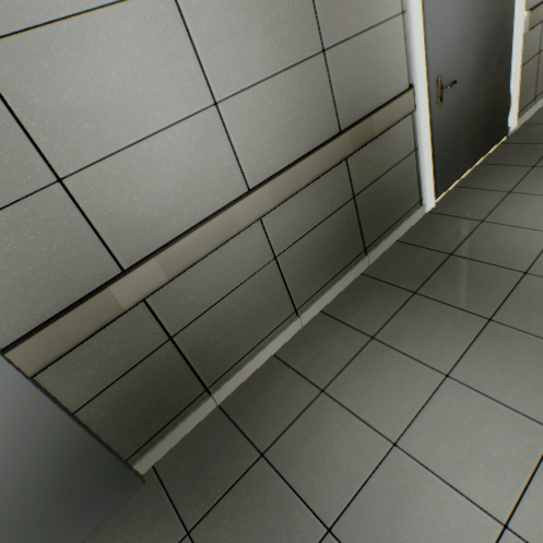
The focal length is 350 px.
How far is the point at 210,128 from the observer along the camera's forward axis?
175 cm

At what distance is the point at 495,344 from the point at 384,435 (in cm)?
85

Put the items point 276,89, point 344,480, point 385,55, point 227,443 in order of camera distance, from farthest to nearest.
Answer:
point 385,55 → point 227,443 → point 276,89 → point 344,480

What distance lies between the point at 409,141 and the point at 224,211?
1.82m

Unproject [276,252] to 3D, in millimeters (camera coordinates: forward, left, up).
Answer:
(2278, -34, 124)

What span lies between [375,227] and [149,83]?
6.55 ft

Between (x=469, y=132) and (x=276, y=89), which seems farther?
(x=469, y=132)

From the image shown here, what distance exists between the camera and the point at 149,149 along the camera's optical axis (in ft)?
5.25

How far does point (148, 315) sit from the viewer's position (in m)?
1.84

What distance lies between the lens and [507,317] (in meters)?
2.15

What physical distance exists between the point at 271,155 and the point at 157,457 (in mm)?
1925

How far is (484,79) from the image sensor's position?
3.25m

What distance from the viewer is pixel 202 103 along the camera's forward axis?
5.55ft

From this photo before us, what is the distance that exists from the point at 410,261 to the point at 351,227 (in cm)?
58

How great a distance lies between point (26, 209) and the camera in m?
1.38

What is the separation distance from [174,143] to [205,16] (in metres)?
0.59

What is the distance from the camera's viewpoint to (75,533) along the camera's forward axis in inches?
72.8

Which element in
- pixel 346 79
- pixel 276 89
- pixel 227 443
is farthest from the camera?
pixel 346 79

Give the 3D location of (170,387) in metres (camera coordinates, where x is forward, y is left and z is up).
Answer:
(2.06, 0.59, -0.68)

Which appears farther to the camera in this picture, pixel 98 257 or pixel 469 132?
pixel 469 132

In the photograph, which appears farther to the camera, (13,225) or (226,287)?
(226,287)

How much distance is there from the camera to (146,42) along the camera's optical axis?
1467mm

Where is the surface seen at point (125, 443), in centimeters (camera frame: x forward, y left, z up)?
(198, 82, -96)
